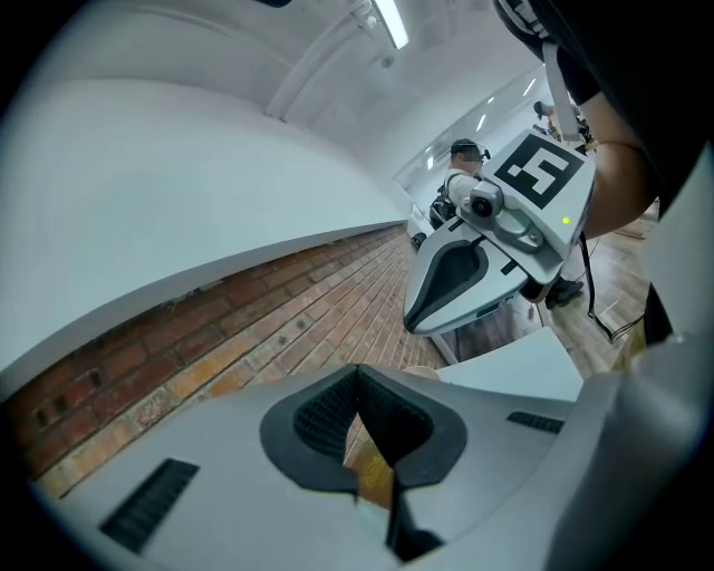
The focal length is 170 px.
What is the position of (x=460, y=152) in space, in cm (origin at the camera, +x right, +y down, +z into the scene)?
(72.8, -92.1, 89.5)

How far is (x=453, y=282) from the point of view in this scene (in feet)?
0.489

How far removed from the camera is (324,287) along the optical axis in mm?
749

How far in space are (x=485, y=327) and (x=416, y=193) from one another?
2.733m

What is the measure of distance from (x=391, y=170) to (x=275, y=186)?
2773 millimetres

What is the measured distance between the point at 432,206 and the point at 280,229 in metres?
1.240

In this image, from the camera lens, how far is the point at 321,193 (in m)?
0.875

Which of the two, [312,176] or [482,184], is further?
[312,176]

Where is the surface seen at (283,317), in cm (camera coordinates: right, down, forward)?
(-24.3, 11.4, 53.9)

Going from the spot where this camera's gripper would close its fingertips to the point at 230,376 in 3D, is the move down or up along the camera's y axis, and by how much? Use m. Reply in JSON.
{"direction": "down", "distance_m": 0.183}

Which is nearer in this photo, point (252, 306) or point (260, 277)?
point (252, 306)

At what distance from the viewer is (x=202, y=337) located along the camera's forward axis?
338mm

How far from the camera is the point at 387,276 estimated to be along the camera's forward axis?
50.63 inches

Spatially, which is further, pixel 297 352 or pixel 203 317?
pixel 297 352

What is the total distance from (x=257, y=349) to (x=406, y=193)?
3.265 meters

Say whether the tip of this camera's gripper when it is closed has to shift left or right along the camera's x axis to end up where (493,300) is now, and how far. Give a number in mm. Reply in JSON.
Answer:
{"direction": "right", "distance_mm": 91}

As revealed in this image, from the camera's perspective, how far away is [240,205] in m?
0.441

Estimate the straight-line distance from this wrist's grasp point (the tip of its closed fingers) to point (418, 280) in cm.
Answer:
8.1

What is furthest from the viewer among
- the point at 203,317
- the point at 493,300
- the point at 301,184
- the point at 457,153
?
the point at 457,153

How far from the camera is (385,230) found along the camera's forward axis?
6.281ft

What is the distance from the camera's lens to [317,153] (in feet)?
4.144

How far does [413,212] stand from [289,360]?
3326 millimetres

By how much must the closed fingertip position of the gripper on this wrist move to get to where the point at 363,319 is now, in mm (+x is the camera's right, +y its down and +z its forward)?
(27, 125, 713)

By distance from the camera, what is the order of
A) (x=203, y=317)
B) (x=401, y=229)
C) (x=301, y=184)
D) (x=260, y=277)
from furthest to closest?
(x=401, y=229) > (x=301, y=184) > (x=260, y=277) > (x=203, y=317)

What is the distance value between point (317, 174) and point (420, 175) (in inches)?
109.84

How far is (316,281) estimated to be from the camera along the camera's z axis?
2.395 feet

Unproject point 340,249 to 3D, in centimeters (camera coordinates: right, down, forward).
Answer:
(-9.2, -20.9, 101.0)
